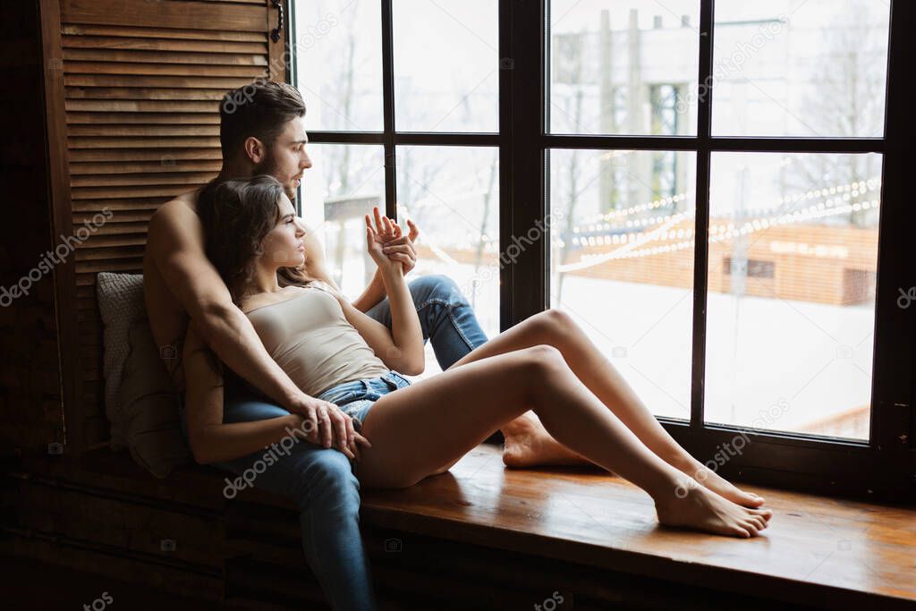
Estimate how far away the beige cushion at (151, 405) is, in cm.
246.1
